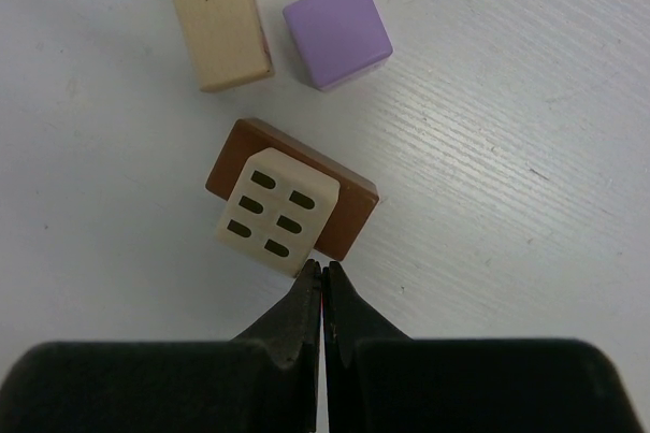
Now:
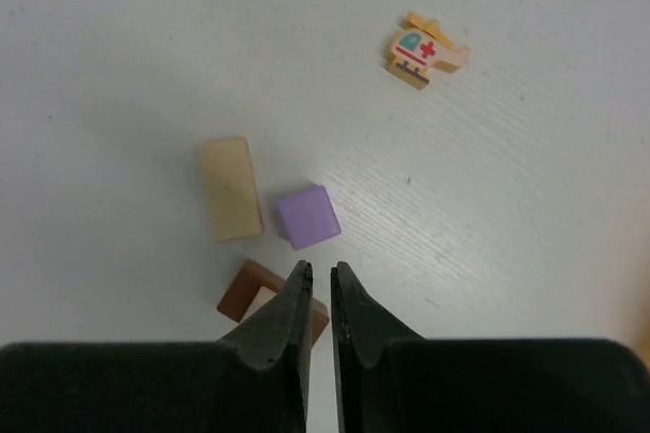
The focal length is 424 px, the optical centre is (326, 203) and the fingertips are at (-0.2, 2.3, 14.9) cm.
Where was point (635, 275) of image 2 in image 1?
out of view
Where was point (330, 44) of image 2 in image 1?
out of view
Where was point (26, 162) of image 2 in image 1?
out of view
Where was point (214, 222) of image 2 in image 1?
[194, 59]
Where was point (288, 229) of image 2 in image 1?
[306, 56]
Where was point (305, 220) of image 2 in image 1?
[333, 38]
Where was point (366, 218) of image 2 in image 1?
[434, 37]
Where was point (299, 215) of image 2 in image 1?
[322, 29]
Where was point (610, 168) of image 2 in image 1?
out of view
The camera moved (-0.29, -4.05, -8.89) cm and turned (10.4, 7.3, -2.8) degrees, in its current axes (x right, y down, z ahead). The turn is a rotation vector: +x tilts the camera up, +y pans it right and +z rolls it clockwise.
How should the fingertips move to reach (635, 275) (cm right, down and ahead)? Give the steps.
In image 1: out of view, so can't triangulate
Depth ≈ 28.6 cm
Right of the camera ≈ 21.2 cm
Down from the camera ≈ 4.9 cm
Offset = (right, down, depth) - fingertips = (21.2, 4.9, 28.6) - (-0.2, 2.3, 14.9) = (21.4, 2.6, 13.7) cm
Between the fingers? no
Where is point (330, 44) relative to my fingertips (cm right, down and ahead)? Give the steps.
In image 1: out of view, so can't triangulate
Depth ≈ 26.7 cm
Right of the camera = (x - centre x) · depth / focal length = (330 - 326) · 26.7 / 424 = 0.3 cm
Down from the camera = (y - centre y) · depth / focal length = (44 - 203) · 26.7 / 424 = -10.0 cm
Offset = (right, down, depth) - fingertips = (0.3, -10.0, 26.7) - (-0.2, 2.3, 14.9) = (0.5, -12.3, 11.8) cm
Between the fingers? no
